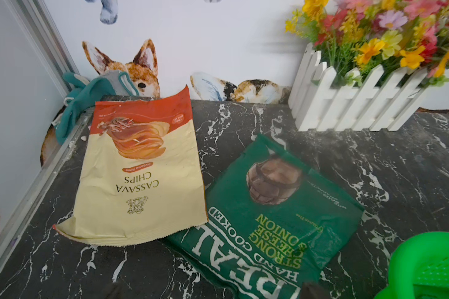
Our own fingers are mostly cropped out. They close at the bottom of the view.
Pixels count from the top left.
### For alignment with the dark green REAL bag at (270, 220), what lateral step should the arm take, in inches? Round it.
Approximately 3 inches right.

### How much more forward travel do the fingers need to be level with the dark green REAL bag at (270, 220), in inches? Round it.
Around 6 inches to go.

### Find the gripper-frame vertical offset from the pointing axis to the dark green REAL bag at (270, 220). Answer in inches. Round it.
Go 3 inches down.

